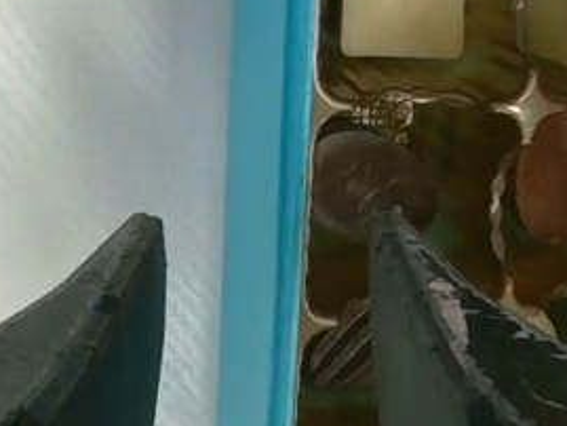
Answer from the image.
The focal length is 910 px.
Operator: The point at (x=121, y=34) and the point at (x=433, y=315): which of them is farther from the lens?
Robot: the point at (x=121, y=34)
Operator: For my depth test, please say which of the point at (x=363, y=370) and the point at (x=15, y=323) is the farther object.
Robot: the point at (x=363, y=370)
Operator: How far is the point at (x=150, y=93) from me, looking through this camera?
Robot: approx. 0.206 meters
Operator: Next, the distance between the point at (x=433, y=315) and the point at (x=121, y=34).
Robot: approx. 0.124 meters
Operator: The point at (x=150, y=93) is how far from the point at (x=146, y=192)?
Robot: approx. 0.024 meters
Operator: What's the camera depth reading for the point at (x=180, y=205)?
Robot: approx. 0.216 meters
Operator: I'd like the distance from the camera to the point at (x=146, y=192).
Robot: approx. 0.213 meters
